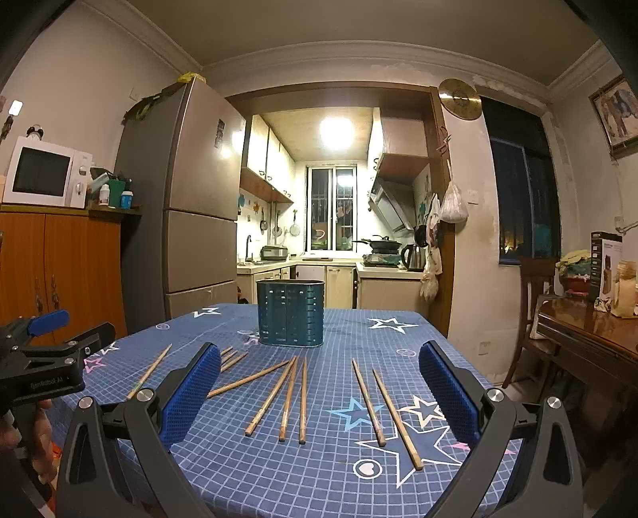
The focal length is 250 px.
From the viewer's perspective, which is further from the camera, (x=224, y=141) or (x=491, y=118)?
(x=491, y=118)

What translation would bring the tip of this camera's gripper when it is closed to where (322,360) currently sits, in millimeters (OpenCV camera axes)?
(7, 133, 318)

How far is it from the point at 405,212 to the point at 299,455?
228.6 cm

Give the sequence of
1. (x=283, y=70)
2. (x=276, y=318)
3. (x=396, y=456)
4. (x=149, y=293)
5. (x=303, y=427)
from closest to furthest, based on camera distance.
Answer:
1. (x=396, y=456)
2. (x=303, y=427)
3. (x=276, y=318)
4. (x=149, y=293)
5. (x=283, y=70)

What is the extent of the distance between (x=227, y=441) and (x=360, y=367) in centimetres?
26.9

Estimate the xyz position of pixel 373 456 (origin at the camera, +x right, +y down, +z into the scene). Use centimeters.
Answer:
(5.6, 18.7, 19.3)

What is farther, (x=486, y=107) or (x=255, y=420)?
(x=486, y=107)

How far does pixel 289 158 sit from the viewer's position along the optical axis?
3.18m

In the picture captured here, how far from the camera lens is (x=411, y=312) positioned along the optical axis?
0.80m

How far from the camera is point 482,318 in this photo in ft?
4.34

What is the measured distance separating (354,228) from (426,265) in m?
2.26

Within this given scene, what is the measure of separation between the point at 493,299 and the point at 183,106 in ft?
6.77

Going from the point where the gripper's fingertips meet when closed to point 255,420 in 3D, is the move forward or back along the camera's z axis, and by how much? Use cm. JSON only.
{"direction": "forward", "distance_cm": 12.0}

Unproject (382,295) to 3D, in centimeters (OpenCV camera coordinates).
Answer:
(45.0, 17.0, 167.6)

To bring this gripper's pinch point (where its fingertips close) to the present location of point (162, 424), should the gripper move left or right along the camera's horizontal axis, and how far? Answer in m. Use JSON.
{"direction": "left", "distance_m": 0.052}

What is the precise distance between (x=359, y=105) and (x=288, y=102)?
53.3cm

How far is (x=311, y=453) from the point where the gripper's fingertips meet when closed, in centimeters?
16.6

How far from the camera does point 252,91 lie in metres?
1.43

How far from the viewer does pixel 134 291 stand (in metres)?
0.93

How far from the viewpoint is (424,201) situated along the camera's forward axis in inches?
73.13

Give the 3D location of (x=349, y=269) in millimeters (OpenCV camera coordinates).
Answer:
(404, -25, 3117)

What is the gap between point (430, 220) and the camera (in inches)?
56.46

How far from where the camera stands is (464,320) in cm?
133.8

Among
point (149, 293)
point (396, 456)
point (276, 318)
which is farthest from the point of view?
point (149, 293)

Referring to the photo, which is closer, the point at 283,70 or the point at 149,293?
the point at 149,293

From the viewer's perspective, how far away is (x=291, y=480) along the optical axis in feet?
0.53

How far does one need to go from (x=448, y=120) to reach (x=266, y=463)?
1856mm
